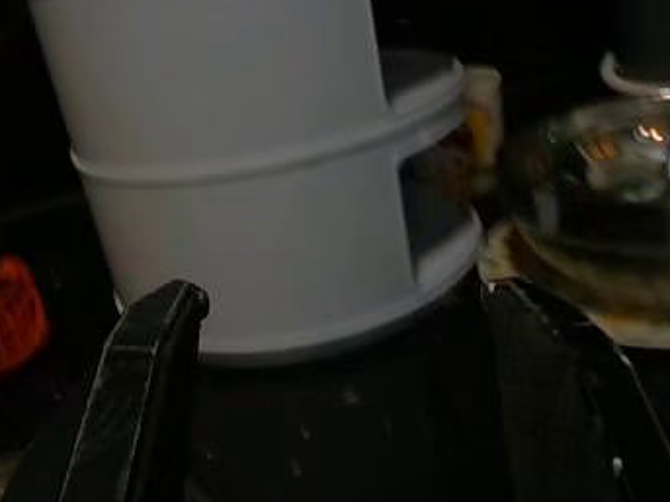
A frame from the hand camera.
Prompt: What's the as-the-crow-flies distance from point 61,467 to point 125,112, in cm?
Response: Around 33.0 centimetres, point to point.

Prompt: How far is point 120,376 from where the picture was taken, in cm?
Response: The depth is 8.0 centimetres.

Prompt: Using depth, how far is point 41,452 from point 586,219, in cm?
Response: I get 33.0 centimetres.

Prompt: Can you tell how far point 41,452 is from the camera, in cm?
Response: 7.3 centimetres, roughly.

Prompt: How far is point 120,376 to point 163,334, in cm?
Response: The distance is about 0.8 centimetres.

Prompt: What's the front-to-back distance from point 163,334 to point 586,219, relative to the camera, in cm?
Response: Depth difference is 28.2 centimetres.

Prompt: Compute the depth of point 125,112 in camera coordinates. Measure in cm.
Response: 38.0 centimetres.

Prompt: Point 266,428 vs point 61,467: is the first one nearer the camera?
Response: No.

